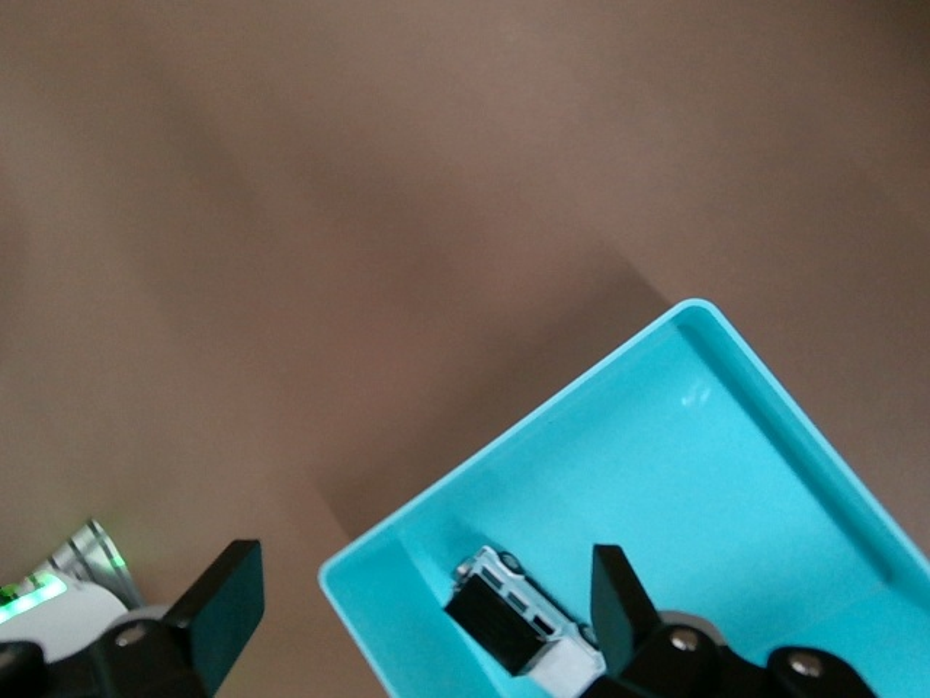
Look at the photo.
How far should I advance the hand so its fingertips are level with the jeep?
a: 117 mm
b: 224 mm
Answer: b: 224 mm
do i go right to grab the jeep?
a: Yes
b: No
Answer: a: Yes
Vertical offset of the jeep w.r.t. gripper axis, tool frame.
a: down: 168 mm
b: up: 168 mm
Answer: a: down: 168 mm
